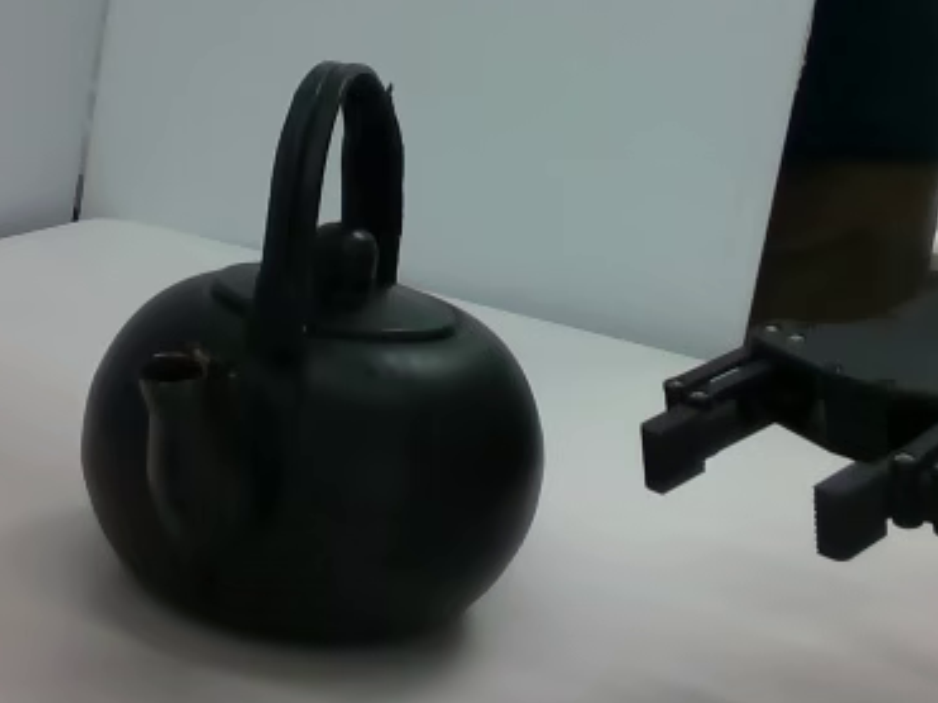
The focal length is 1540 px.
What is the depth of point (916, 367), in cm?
39.3
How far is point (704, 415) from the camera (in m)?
0.396
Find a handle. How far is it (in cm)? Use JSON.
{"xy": [337, 87], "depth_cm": 42.4}
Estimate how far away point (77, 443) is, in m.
0.547
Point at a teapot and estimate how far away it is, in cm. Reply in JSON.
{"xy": [314, 438], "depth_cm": 39.8}
